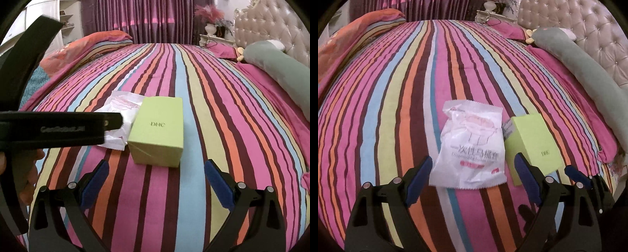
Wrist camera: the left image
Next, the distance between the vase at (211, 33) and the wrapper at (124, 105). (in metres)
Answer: 1.885
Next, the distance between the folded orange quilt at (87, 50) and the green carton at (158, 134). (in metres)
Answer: 0.759
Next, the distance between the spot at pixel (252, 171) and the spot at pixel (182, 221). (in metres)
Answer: 0.123
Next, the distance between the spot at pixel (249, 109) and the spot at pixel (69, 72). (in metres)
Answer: 0.774
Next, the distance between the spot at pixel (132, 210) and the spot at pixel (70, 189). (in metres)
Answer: 0.077
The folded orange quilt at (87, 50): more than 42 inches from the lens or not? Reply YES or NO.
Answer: NO
